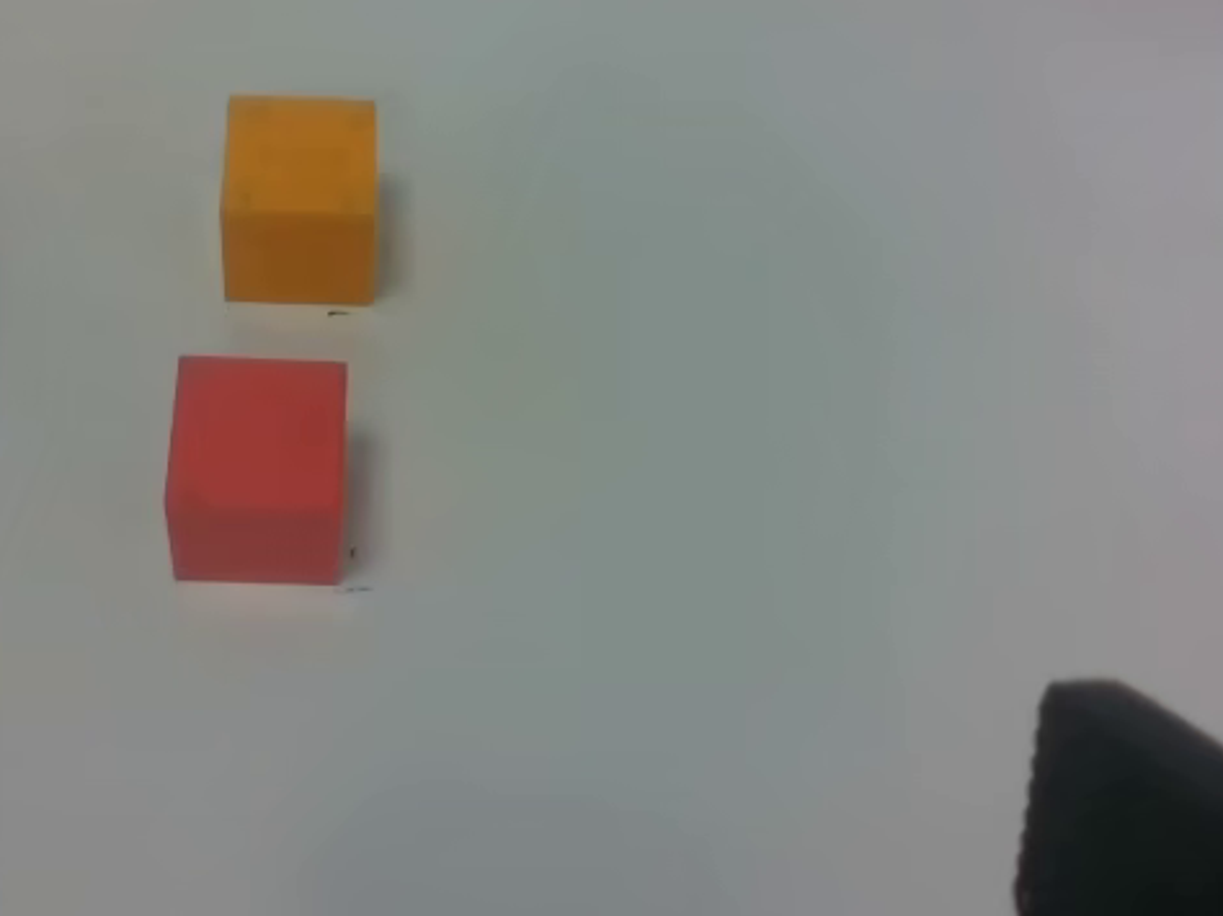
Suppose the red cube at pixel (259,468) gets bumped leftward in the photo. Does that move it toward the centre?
no

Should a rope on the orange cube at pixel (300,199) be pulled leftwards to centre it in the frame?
no

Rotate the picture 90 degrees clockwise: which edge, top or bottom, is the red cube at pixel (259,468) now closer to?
top

